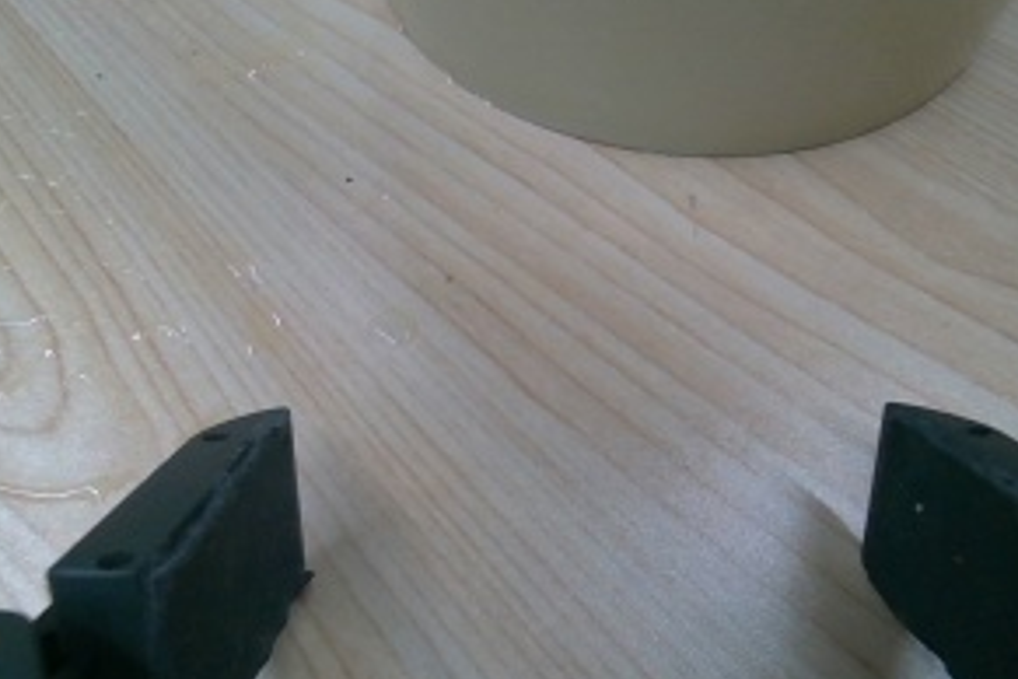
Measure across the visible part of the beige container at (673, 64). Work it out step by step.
Physical span ~ 9.7 cm
Edge pixels: (442, 64), (963, 64)
Span in pixels = 963 - 442 = 521 px
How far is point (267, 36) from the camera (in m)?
0.158
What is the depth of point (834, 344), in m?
0.119
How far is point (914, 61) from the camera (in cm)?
13.0
